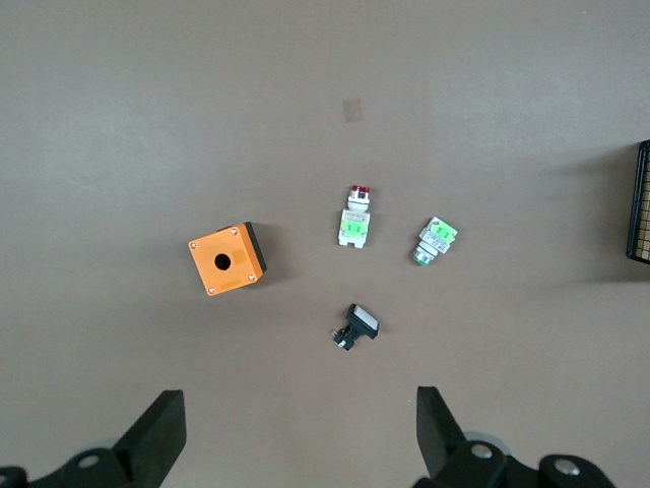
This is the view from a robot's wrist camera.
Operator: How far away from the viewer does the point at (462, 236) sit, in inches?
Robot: 21.7 in
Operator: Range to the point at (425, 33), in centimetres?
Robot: 50.7 cm
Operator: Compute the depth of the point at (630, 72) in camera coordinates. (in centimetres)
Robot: 50.3 cm
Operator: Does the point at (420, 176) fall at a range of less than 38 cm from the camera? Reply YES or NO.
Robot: NO
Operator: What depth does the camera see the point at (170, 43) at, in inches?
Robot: 20.7 in
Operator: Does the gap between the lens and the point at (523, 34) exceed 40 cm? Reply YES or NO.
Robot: YES
